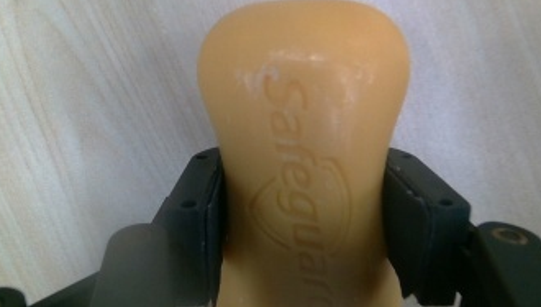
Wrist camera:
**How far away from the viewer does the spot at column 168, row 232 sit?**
It's 70 mm away.

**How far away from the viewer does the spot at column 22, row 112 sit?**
It's 111 mm away.

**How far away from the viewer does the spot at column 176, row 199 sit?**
It's 74 mm away.

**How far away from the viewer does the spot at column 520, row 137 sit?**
It's 104 mm away.

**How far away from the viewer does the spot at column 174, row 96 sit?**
It's 108 mm away.

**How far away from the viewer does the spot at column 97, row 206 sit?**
It's 115 mm away.

